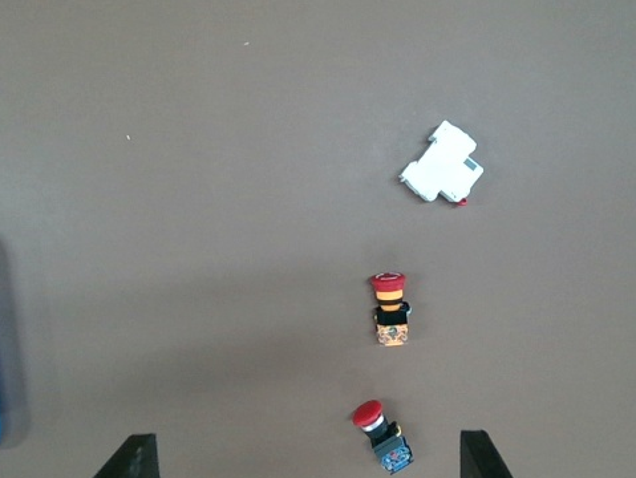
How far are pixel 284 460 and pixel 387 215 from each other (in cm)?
31.3

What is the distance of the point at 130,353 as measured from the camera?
0.60 metres

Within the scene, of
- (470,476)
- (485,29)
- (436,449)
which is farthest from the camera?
(436,449)

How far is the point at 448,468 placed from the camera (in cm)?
59.4

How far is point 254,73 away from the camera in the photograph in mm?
574

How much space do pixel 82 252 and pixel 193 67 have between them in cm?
24.5

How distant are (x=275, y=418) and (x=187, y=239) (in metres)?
0.23

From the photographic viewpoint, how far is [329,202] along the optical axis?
1.901 ft

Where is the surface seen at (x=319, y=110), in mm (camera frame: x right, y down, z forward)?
(2, -141, 573)

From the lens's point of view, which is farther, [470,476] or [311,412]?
[311,412]

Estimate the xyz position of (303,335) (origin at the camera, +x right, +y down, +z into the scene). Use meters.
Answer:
(-0.016, 0.111, 0.592)

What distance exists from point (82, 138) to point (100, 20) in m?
0.13

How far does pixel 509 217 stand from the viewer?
56.9cm

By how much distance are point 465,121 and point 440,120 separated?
0.03 m

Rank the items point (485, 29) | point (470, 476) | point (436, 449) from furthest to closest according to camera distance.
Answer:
1. point (436, 449)
2. point (485, 29)
3. point (470, 476)

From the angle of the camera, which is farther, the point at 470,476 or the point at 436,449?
the point at 436,449

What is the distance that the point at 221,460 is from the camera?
60.9 cm

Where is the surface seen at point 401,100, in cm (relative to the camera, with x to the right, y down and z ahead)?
(9.3, -15.3, 56.7)

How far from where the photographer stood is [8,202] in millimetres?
599

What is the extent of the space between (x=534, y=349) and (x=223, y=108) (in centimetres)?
44.7

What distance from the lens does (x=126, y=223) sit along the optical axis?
59.4cm

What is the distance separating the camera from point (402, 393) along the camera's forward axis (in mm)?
591

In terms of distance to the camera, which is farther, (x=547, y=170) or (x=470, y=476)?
(x=547, y=170)
